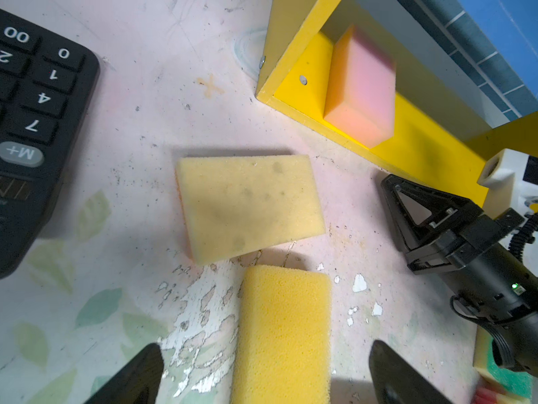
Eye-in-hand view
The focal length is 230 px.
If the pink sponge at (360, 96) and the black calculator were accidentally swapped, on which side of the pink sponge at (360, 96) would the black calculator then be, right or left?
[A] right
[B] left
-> A
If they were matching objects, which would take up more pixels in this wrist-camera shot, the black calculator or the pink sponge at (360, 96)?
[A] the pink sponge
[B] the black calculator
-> B
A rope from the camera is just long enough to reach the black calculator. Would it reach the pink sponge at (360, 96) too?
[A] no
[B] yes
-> A
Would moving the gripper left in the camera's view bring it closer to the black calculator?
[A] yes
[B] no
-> A
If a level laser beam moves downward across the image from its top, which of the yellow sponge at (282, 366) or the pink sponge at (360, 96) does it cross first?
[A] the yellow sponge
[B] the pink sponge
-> B
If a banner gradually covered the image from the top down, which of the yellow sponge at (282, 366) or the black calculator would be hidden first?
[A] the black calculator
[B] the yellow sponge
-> A
